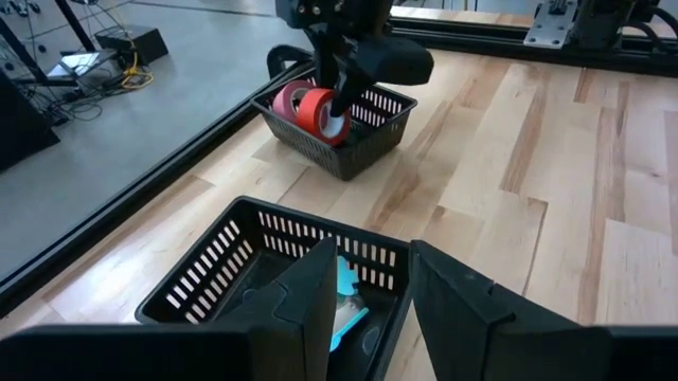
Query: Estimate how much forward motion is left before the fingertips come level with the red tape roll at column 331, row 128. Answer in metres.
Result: approx. 0.266 metres
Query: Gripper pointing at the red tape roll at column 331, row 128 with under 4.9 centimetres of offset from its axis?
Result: yes
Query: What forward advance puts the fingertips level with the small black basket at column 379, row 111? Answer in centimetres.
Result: approx. 30.1 centimetres
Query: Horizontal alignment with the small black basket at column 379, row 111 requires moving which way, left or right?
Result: right
